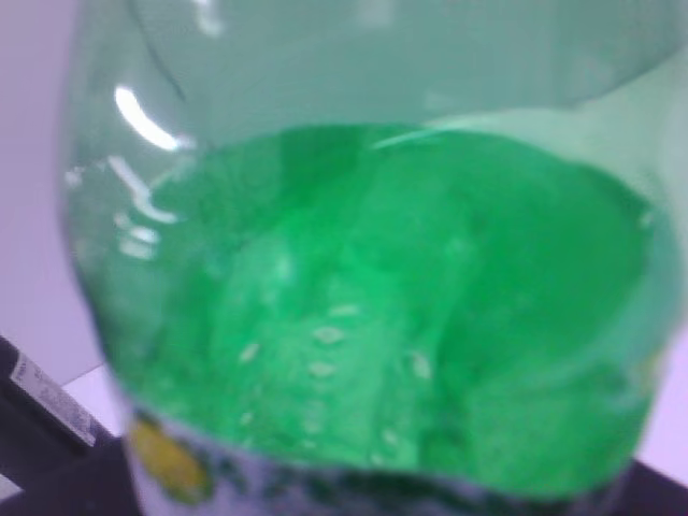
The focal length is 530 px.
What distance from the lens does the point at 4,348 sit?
260 millimetres

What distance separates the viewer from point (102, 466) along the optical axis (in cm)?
7.2

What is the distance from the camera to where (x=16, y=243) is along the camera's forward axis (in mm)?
371

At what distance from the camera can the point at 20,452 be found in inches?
9.74

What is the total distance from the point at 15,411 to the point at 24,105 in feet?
0.608

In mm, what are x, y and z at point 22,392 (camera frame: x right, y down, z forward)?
(-154, 71, 252)

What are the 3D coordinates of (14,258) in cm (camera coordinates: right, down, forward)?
(-23.4, 1.1, 37.4)

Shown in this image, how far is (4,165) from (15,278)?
88mm

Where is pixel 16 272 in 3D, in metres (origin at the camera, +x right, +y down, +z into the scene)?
(-0.236, 0.021, 0.379)

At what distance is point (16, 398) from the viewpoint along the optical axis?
247 millimetres

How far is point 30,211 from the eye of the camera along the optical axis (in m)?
0.364

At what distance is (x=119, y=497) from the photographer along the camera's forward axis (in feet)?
0.210

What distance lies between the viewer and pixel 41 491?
0.066 meters

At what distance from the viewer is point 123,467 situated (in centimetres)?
7.2

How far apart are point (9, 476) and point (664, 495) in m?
0.280
